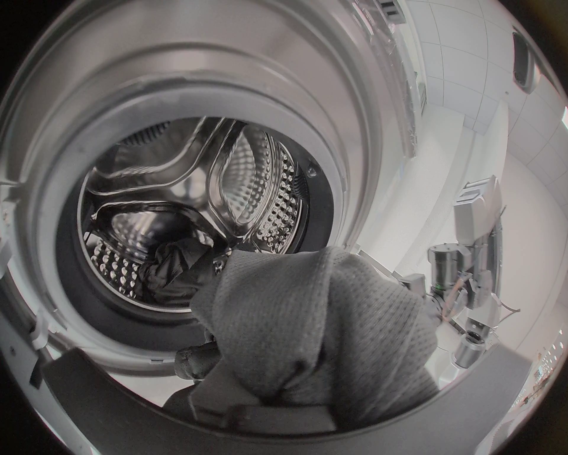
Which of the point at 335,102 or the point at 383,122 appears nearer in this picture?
the point at 335,102

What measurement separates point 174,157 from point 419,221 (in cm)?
256.8

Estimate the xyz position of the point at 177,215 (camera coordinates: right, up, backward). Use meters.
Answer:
(-0.261, 0.028, -0.333)

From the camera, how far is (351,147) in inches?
5.42

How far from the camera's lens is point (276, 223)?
0.47 metres

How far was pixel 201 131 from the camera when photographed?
268 mm

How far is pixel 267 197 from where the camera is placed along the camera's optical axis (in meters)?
0.50

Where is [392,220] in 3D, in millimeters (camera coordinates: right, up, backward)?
(1579, 93, -1959)

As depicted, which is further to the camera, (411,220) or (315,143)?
(411,220)

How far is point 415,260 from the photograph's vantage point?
72.07 inches

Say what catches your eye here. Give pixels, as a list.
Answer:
- drum [237,178]

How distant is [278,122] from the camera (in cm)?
8.0

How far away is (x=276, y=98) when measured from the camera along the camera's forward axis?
7.2 centimetres

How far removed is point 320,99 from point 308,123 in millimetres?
26

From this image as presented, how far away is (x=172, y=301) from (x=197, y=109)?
0.998 feet

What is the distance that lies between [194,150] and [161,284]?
0.918ft

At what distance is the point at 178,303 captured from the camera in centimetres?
22.7

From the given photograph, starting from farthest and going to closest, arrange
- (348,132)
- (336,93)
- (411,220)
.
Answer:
(411,220) → (348,132) → (336,93)
